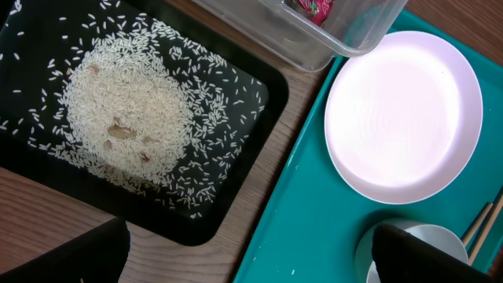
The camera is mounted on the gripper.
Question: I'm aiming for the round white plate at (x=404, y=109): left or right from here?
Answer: right

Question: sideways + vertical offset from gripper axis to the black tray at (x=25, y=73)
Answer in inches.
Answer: left by 8 inches; up by 1 inch

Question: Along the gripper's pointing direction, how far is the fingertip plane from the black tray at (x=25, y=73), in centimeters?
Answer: 17 centimeters

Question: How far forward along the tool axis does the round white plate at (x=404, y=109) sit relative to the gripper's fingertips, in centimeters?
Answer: 21 centimeters

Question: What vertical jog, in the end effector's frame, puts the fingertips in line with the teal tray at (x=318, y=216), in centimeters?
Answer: down by 14 centimeters

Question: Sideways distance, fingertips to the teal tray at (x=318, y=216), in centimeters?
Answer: right by 8 centimeters

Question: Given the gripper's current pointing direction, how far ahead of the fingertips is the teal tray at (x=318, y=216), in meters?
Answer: 0.16 meters

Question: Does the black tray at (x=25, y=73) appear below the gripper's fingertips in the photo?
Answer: no

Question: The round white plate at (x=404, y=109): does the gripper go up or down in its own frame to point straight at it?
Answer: down

